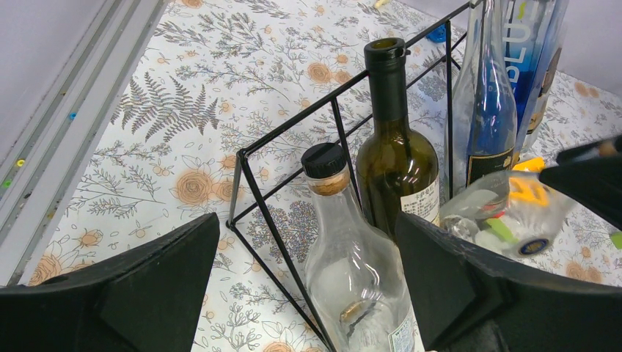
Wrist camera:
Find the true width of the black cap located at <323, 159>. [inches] approx. 1.1 in
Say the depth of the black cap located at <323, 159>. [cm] approx. 19.7 cm
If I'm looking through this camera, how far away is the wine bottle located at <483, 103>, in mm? approx. 357 mm
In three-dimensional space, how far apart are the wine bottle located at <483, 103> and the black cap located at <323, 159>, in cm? approx. 25.7 cm
